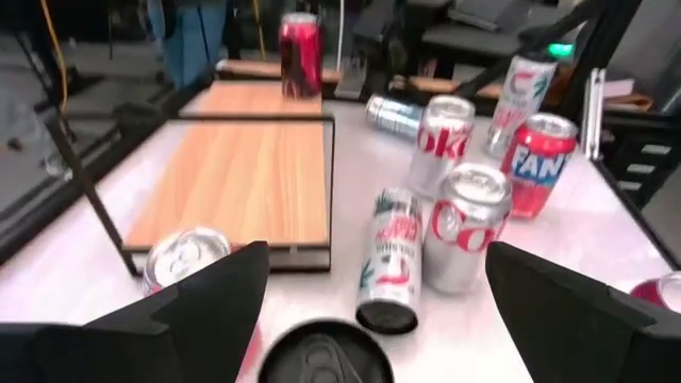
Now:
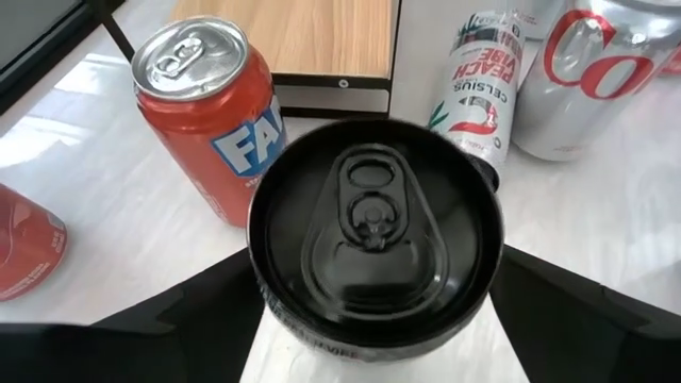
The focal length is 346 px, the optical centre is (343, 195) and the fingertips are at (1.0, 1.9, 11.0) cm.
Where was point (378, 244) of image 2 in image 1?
out of view
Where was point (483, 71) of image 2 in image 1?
[395, 235]
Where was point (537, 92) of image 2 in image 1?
[434, 246]
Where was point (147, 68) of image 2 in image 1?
[156, 268]
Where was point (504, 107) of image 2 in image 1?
[413, 261]
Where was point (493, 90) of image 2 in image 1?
[403, 249]
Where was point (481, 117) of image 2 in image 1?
[397, 271]
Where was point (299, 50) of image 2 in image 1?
[257, 225]
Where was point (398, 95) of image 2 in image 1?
[336, 251]
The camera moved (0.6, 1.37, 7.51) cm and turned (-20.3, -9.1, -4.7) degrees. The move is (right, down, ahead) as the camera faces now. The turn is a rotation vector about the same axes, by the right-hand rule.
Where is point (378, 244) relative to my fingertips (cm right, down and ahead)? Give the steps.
Match in image 1: out of view, so can't triangulate
Depth by eye ~ 7.7 cm
Right of the camera = (x - centre x) * depth / focal length = (378 - 343) * 7.7 / 346 = 0.8 cm
Down from the camera = (y - centre y) * depth / focal length = (244 - 195) * 7.7 / 346 = 1.1 cm
Offset = (right, down, depth) - fingertips = (0.8, 1.1, 7.7) - (1.0, 1.9, 11.0) = (-0.2, -0.8, -3.3) cm
Would closing now pinch that exact spot? no
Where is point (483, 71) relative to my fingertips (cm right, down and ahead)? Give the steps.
Match in image 1: (395, 235)
Lens distortion: small
Without the rotation = (395, 235) rotated by (20.3, 9.1, 4.7) degrees = (457, 117)
Parallax in y = 117 - 71 = 46 px
Pixels from centre = 117 - 195 = -78 px
Depth = (focal length * move down - pixels from centre * move ahead) / parallax = (346 * 1.37 - (-78) * 7.51) / 46 = (474.02 - (-585.78)) / 46 = 1059.8 / 46 = 23.0 cm
Right of the camera = (x - centre x) * depth / focal length = (483 - 343) * 23.0 / 346 = 9.3 cm
Down from the camera = (y - centre y) * depth / focal length = (71 - 195) * 23.0 / 346 = -8.2 cm
Offset = (right, down, depth) - fingertips = (9.3, -8.2, 23.0) - (1.0, 1.9, 11.0) = (8.3, -10.1, 12.0) cm
Would closing now pinch that exact spot? no
